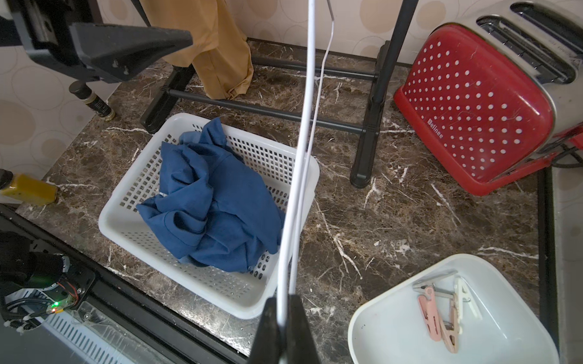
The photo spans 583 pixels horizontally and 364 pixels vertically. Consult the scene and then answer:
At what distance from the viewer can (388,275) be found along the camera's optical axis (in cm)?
39.8

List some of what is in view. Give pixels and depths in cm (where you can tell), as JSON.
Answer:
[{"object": "bare white hanger", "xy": [305, 131]}, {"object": "white tray", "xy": [395, 327], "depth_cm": 36.2}, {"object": "yellow bottle", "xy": [23, 189]}]

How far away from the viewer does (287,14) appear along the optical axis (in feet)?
2.098

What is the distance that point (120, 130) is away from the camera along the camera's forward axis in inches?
23.91

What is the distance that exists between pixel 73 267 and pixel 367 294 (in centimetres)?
60.6

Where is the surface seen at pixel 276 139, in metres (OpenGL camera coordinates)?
(-0.038, 0.099, -0.541)

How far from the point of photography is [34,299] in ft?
1.340

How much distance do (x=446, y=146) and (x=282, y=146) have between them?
322 mm

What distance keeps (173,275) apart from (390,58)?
1.683ft

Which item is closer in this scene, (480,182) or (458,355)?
(458,355)

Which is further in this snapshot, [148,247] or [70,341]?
[70,341]

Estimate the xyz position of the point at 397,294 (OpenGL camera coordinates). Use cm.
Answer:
(18.1, -18.0, -37.8)

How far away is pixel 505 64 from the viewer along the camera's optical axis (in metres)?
0.317

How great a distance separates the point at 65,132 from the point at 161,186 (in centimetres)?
52.0

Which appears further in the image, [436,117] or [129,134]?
[129,134]

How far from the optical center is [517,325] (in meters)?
0.322

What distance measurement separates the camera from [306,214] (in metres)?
0.347

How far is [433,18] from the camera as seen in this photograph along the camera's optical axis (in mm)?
525
